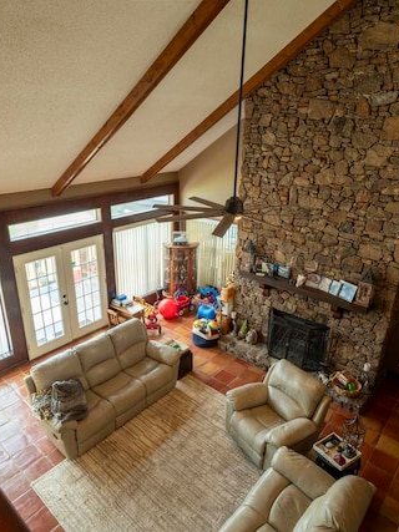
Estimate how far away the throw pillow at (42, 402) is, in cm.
425.0
